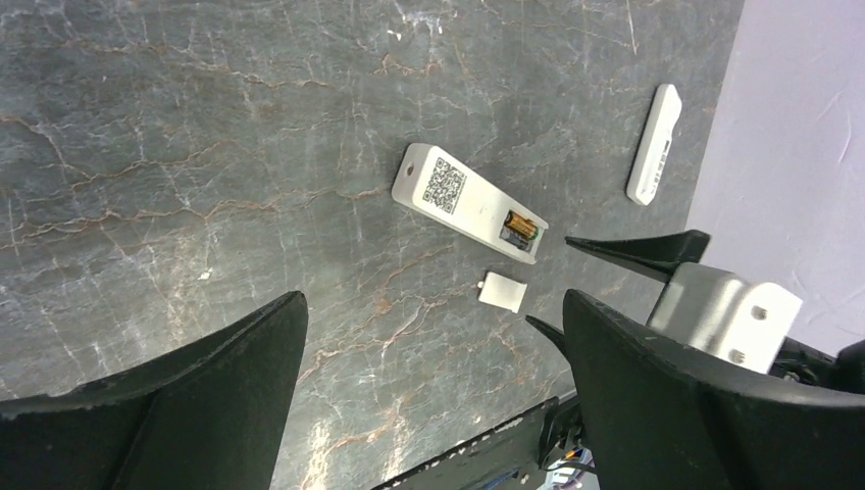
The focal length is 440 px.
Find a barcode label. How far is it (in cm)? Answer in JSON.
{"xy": [443, 191], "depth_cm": 25.1}
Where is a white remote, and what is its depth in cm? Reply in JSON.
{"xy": [656, 140], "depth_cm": 48.1}
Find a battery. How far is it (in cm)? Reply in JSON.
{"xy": [517, 224], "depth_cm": 31.6}
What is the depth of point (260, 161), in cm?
19.4
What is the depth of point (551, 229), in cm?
39.4
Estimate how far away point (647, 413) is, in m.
0.089
